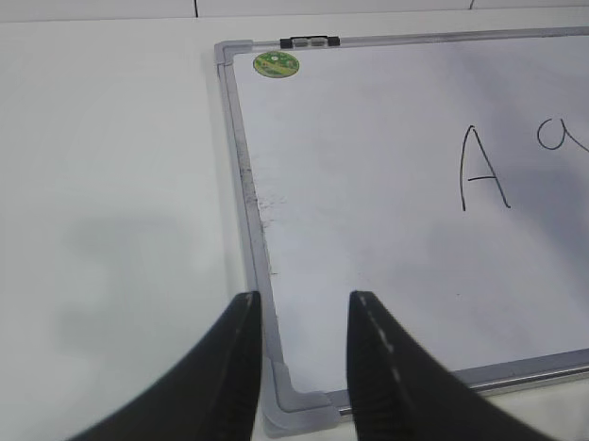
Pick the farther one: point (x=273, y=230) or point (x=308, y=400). point (x=273, y=230)
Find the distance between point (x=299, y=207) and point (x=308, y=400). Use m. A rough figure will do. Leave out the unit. 0.16
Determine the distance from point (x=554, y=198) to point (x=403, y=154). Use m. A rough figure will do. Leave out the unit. 0.14
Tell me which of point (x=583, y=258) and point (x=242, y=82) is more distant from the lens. point (x=242, y=82)
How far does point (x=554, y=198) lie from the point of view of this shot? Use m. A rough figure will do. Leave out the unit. 0.43
